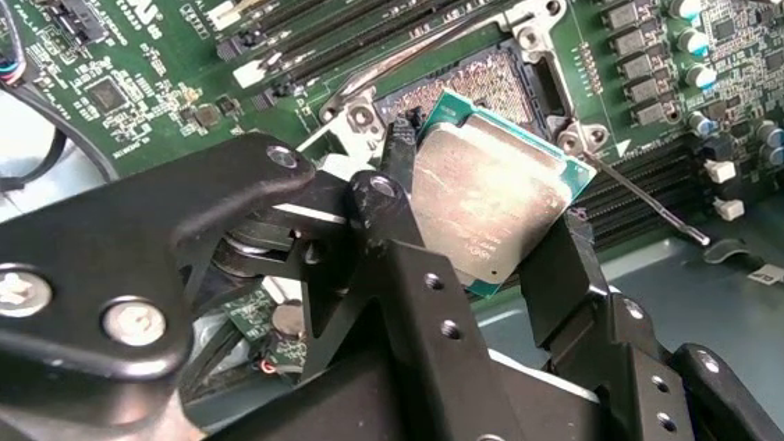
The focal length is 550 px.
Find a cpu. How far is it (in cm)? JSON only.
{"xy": [489, 202], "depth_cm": 14.4}
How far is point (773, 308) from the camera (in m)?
0.208
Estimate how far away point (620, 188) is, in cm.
24.2
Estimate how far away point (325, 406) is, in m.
0.068
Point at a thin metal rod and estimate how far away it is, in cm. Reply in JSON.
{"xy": [646, 201], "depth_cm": 23.9}
